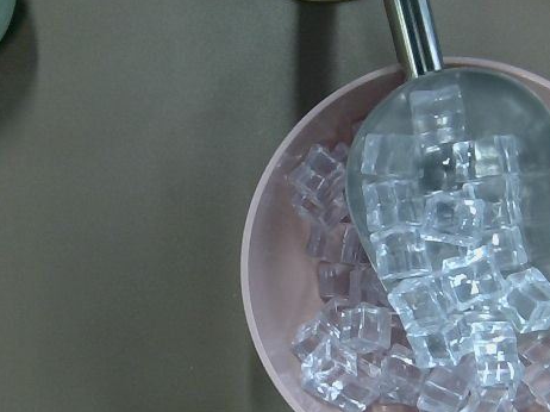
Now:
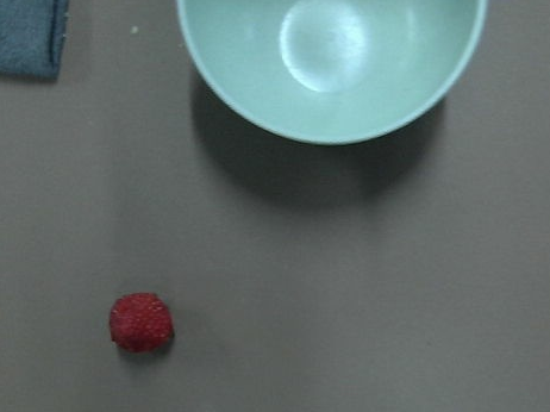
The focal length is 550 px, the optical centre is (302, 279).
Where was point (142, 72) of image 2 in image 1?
out of view
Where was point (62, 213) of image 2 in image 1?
out of view
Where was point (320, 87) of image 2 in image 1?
out of view
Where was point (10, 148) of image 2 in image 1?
out of view
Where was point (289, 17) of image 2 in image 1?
out of view
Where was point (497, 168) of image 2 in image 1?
[47, 113]
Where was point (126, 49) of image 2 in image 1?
out of view
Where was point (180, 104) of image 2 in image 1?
out of view
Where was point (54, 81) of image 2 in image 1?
out of view
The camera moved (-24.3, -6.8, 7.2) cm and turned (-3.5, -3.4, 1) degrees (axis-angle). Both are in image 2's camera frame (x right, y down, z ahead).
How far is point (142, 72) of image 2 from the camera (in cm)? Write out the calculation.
Same point in image 1: out of view, so can't triangulate
Depth ≈ 28.7 cm
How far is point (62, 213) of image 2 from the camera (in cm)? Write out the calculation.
Same point in image 1: out of view, so can't triangulate
Depth ≈ 29.0 cm
